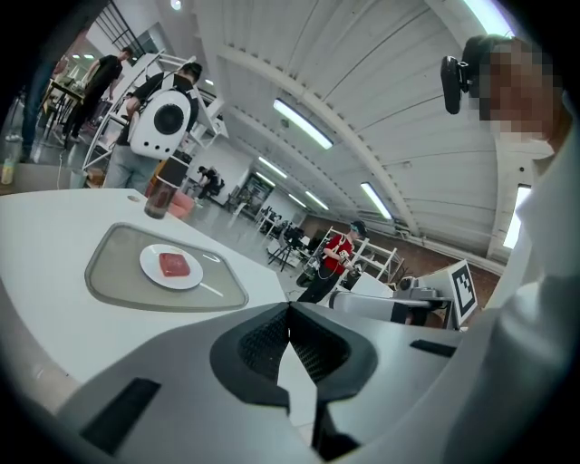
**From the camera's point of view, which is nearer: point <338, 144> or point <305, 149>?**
point <338, 144>

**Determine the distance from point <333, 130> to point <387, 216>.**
approximately 2.24 meters

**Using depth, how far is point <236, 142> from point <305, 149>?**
approximately 2.78 meters

